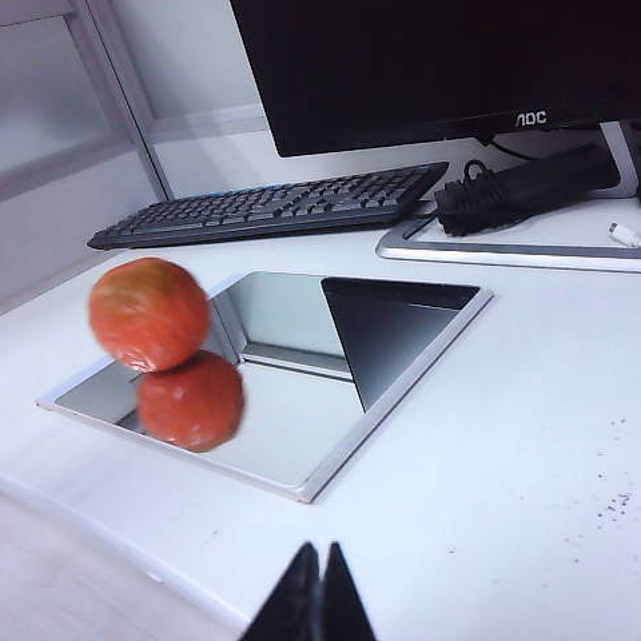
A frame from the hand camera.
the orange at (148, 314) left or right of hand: Left.
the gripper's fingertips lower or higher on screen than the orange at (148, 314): Lower.
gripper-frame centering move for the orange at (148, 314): Left: 13.9 centimeters, then down: 11.4 centimeters.
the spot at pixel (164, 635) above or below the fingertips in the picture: Below.
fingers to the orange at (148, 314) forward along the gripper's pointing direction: 25.9 centimeters.
